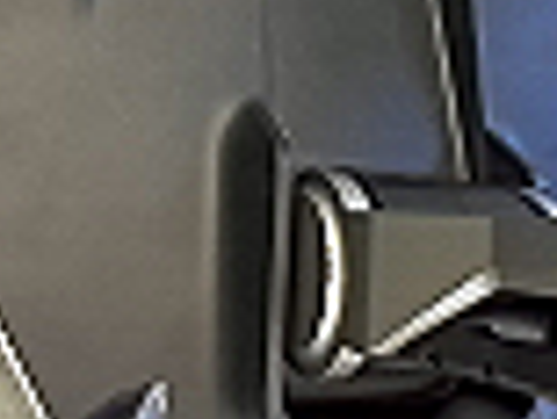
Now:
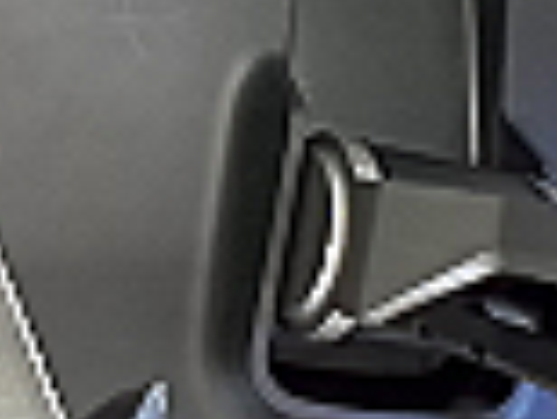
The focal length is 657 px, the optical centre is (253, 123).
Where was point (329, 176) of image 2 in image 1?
[321, 213]
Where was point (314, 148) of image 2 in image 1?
[303, 186]
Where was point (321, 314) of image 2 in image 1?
[330, 353]
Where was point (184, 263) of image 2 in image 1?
[188, 318]
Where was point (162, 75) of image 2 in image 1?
[145, 133]
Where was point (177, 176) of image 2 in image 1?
[171, 232]
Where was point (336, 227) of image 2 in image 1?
[333, 263]
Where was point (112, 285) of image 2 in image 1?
[119, 349]
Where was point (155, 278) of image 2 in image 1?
[161, 336]
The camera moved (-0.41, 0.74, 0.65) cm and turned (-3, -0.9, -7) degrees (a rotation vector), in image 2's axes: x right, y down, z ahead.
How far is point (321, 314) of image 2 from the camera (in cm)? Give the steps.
Match in image 1: (330, 353)
Lens distortion: small
With the camera's turn undone = (330, 353) rotated by (3, 0.9, 7) degrees = (313, 324)
Parallax in y = 324 - 314 = 10 px
Pixels from centre = 324 - 123 = 201 px
Depth = (focal length * move down - pixels from centre * move ahead) / parallax = (657 * 0.74 - 201 * 0.65) / 10 = (486.18 - 130.65) / 10 = 355.53 / 10 = 35.6 cm
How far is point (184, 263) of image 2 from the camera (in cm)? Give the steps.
Match in image 1: (188, 318)
Lens distortion: small
With the camera's turn undone = (188, 318) rotated by (3, 0.9, 7) degrees = (178, 272)
Parallax in y = 272 - 263 = 9 px, too small to triangulate
Depth ~ 40.4 cm
